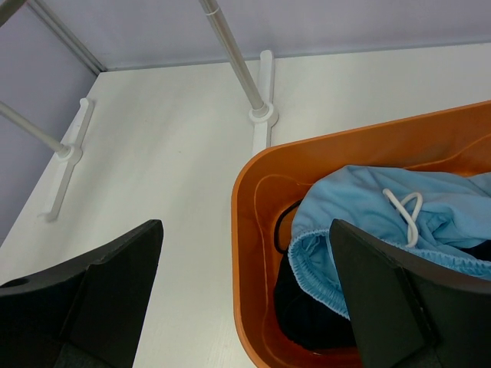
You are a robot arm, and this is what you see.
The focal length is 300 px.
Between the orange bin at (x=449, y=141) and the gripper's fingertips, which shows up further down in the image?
the gripper's fingertips

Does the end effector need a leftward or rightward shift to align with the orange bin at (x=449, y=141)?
right

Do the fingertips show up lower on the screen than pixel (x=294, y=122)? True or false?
true

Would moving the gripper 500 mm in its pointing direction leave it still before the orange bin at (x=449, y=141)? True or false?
false

